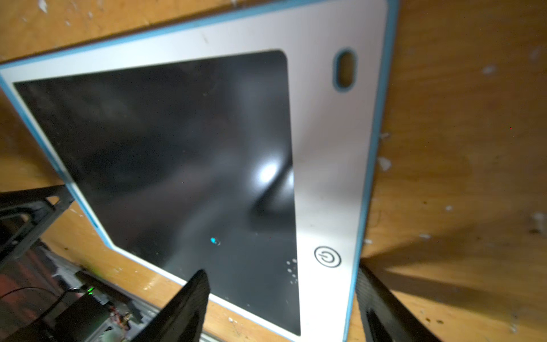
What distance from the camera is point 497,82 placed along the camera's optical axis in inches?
1.86

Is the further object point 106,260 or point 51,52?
point 106,260

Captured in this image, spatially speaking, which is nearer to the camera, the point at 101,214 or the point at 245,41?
the point at 245,41

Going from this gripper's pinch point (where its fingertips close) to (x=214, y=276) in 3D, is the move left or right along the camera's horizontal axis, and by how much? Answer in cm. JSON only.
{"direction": "left", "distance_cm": 4.5}

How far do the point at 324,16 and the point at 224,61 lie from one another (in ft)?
0.119

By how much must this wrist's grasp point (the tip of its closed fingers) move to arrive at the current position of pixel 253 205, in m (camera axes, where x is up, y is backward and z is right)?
(0.034, -0.002, -0.011)

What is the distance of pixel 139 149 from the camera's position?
11.3 centimetres

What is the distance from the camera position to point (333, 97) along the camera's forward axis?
6.2 centimetres

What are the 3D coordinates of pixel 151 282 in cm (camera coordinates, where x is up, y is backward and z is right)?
(-11.8, -21.8, -13.9)

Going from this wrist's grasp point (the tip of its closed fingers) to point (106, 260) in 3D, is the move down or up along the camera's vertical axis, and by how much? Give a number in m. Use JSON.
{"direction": "down", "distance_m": 0.064}

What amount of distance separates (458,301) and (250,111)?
0.354 ft

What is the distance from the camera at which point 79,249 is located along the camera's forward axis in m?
0.298

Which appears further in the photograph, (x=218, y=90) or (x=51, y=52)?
(x=51, y=52)

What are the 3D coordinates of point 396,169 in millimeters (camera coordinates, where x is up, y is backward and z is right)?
(0, -65, 42)

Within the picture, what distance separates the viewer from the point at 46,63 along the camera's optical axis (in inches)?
4.50

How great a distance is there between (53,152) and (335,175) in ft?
0.772

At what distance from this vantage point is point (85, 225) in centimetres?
22.9

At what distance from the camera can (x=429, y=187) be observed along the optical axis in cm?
6.3

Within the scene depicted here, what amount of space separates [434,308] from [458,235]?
0.039m

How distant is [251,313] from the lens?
0.150 metres

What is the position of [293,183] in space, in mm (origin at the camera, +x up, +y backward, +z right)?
(-5, -81, 9)

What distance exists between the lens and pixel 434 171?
2.38 inches

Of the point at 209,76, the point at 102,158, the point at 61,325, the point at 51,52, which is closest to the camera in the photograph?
the point at 209,76

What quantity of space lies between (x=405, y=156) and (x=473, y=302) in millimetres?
63

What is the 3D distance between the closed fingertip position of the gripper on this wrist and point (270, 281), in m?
0.029

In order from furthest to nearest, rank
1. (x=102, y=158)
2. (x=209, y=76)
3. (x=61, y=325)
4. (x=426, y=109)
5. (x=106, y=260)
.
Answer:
1. (x=61, y=325)
2. (x=106, y=260)
3. (x=102, y=158)
4. (x=209, y=76)
5. (x=426, y=109)

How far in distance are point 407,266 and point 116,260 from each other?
308 millimetres
